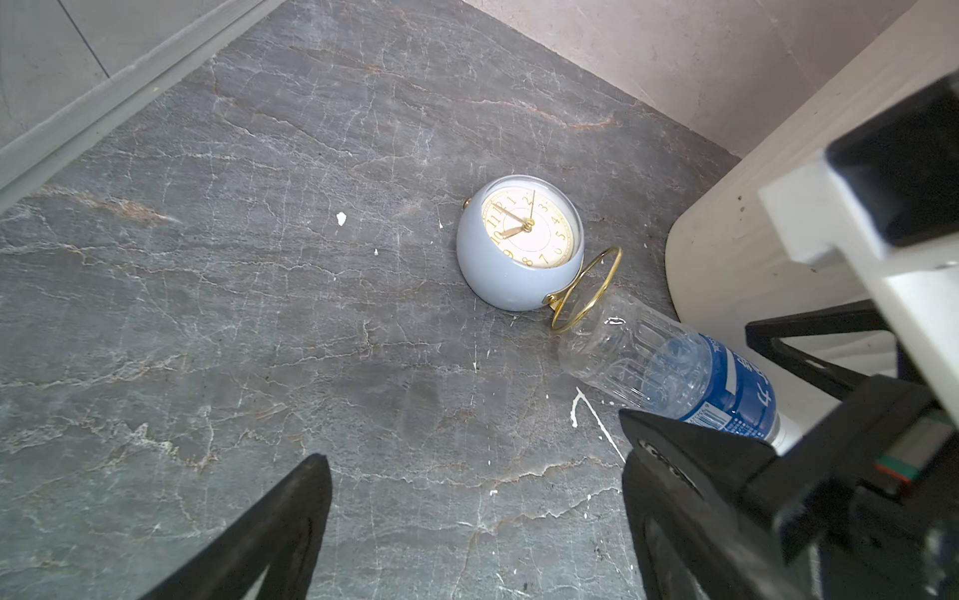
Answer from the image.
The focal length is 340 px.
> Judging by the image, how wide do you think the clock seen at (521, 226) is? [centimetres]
The clock seen at (521, 226): about 8.4 cm.
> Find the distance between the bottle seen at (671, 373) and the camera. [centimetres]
Approximately 20.0 cm.
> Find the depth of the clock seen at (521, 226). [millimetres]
It's about 221 mm away.
